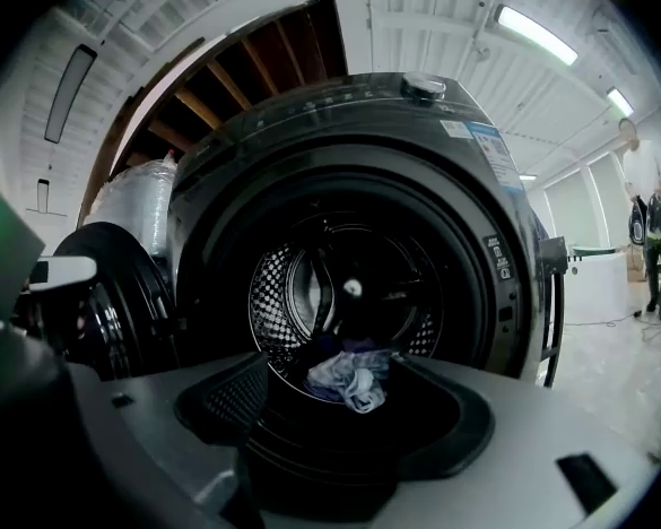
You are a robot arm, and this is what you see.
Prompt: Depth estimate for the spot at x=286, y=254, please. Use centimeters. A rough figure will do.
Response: 64 cm.

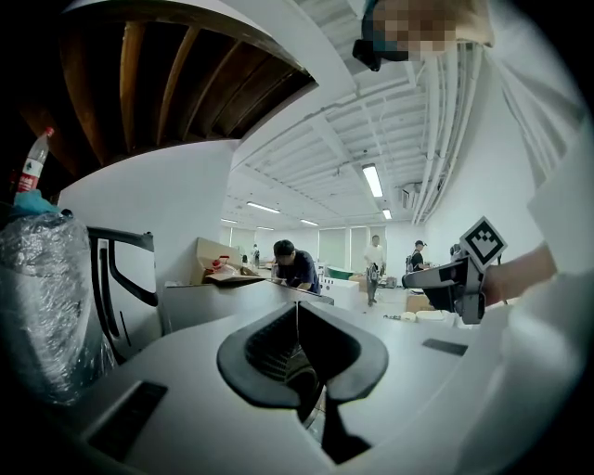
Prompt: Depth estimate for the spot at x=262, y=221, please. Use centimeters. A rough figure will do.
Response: 520 cm.

